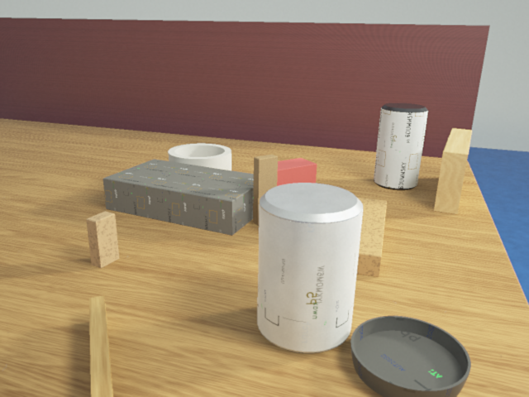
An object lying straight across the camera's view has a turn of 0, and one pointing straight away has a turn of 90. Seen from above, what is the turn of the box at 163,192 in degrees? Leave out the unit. 24
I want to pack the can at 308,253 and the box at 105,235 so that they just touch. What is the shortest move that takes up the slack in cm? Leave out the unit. 17
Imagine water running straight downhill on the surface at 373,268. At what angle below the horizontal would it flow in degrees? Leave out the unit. 90
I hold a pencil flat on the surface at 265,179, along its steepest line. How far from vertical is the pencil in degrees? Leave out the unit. 0
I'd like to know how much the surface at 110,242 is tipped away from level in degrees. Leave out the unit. 90
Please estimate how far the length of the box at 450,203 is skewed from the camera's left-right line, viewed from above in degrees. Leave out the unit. 65
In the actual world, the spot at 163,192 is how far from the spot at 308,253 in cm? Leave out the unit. 29
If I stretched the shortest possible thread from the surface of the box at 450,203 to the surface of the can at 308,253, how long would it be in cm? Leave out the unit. 29
